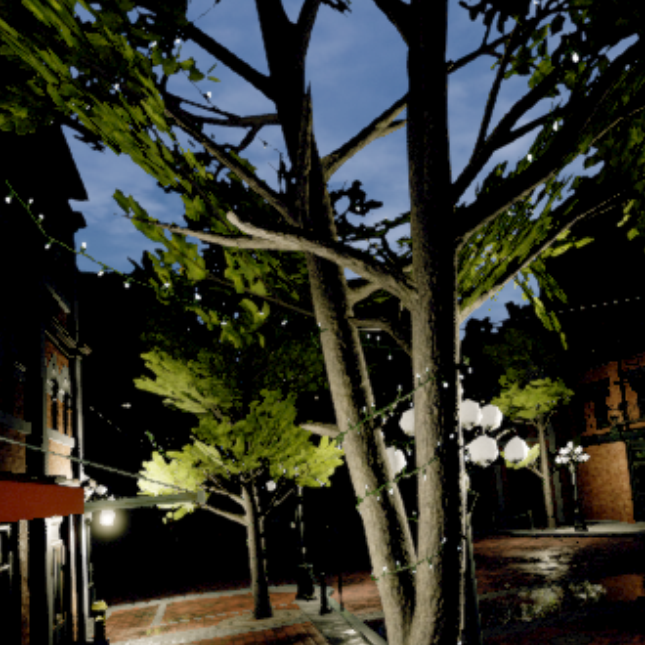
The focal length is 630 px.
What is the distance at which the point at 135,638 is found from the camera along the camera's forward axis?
13.6 metres

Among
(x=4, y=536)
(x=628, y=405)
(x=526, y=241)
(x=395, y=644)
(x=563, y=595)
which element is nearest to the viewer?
(x=526, y=241)

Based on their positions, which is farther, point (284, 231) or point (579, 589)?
point (579, 589)

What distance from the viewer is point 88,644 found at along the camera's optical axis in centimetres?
1013

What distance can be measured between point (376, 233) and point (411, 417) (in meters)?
2.57

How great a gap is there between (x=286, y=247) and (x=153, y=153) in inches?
38.9

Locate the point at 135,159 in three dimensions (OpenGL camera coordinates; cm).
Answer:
(-96, 85, -379)

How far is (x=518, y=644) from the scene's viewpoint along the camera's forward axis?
948 centimetres

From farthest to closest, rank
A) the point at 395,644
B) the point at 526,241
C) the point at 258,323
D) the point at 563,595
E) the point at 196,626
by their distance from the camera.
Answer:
1. the point at 196,626
2. the point at 563,595
3. the point at 258,323
4. the point at 395,644
5. the point at 526,241

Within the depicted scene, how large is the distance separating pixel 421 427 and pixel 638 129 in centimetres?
307

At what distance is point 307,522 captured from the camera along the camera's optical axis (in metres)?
34.4

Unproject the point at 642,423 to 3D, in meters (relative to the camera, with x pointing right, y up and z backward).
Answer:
(13.20, -4.09, -23.64)

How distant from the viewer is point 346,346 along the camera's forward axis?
17.6 feet

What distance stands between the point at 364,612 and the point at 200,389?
6.14 meters

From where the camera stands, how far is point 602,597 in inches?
469

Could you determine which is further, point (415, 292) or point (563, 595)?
point (563, 595)

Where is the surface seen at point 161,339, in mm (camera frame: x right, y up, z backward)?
(-3085, -422, -13419)

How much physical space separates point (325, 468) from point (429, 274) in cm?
986

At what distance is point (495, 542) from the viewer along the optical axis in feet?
79.2

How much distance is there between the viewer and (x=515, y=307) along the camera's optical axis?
27.3 m

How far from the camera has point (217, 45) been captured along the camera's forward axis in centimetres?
650

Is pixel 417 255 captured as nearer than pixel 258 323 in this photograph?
Yes

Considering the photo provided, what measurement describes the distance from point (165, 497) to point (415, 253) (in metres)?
5.03
